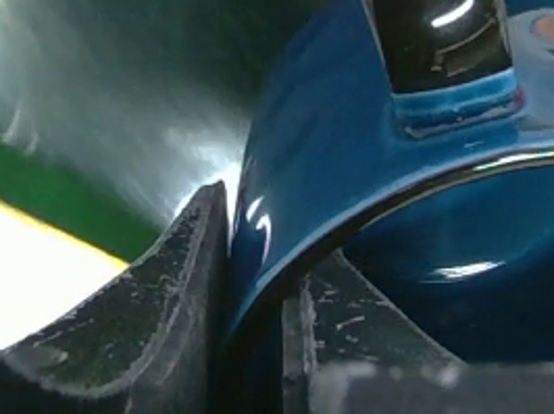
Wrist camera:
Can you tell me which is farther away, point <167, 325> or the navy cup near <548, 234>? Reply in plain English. Of point <167, 325> and the navy cup near <548, 234>, the one farther from the camera is the navy cup near <548, 234>.
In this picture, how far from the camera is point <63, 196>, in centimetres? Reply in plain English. Measured from the camera, point <63, 196> is 22.6 centimetres away.
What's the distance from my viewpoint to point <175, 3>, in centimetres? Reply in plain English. From the viewpoint of this photo, point <175, 3> is 22.2 centimetres away.
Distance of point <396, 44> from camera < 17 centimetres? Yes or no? Yes.
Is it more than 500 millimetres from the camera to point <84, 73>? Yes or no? No.
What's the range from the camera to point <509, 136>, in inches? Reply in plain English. Measured from the camera, point <509, 136> is 3.8 inches away.
